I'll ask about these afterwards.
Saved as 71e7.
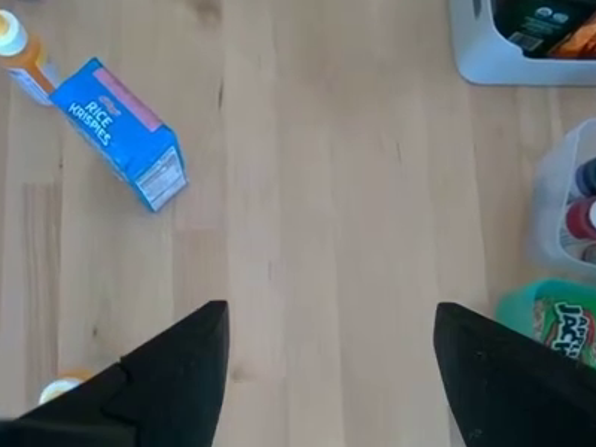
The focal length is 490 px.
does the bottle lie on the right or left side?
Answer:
Left
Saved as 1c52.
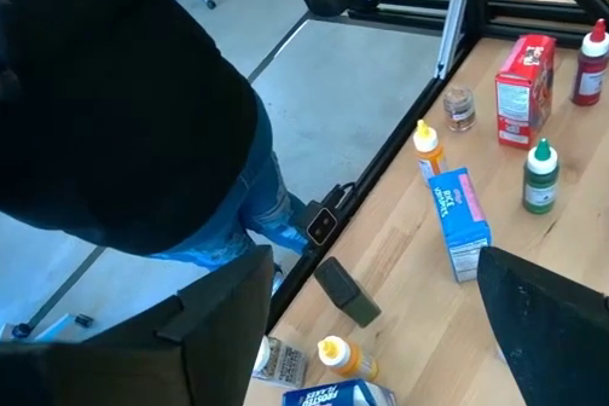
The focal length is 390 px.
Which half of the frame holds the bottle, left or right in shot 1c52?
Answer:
Right
